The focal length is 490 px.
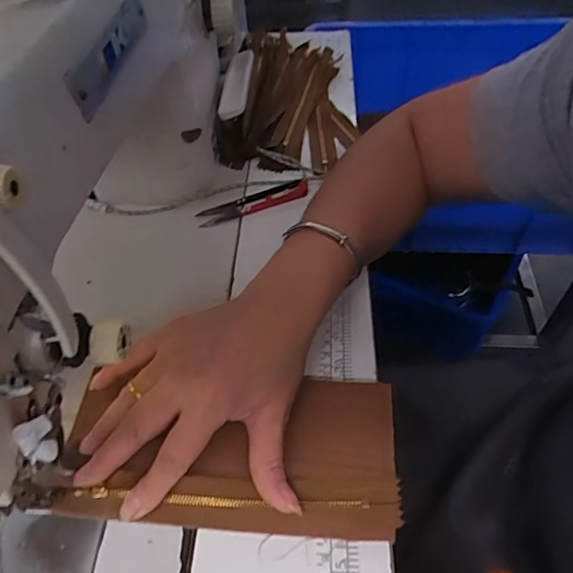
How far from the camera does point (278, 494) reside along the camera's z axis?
0.277m

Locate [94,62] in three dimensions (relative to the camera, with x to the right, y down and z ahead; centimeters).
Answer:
(-9.4, -11.0, 23.8)

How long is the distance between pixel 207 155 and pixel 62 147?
0.247m

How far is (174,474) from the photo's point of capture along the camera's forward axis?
27.8cm

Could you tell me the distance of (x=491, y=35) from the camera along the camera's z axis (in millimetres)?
871

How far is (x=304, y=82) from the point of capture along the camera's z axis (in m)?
0.552

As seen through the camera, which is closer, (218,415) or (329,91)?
(218,415)

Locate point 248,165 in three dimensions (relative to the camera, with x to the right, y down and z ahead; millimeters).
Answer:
(-38, -121, 485)

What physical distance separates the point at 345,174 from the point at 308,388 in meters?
0.165

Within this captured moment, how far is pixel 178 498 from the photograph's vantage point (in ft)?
0.952

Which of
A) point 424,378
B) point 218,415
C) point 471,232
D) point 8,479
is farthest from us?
point 471,232

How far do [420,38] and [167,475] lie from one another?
79.4 cm

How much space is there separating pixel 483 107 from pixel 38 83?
0.911 feet

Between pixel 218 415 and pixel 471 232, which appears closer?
pixel 218 415

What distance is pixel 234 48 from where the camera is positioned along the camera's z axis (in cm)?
49.6

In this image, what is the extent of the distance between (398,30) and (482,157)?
1.732 feet

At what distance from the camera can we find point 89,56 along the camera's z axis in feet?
0.767

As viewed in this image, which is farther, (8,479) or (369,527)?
(369,527)

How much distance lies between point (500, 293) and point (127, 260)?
0.697 meters

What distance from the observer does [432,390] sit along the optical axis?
529mm

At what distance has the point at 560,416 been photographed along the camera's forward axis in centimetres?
40.3

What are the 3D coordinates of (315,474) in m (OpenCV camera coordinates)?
(0.018, 0.115, 0.296)

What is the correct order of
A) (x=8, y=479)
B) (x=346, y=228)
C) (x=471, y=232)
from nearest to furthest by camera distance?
(x=8, y=479), (x=346, y=228), (x=471, y=232)
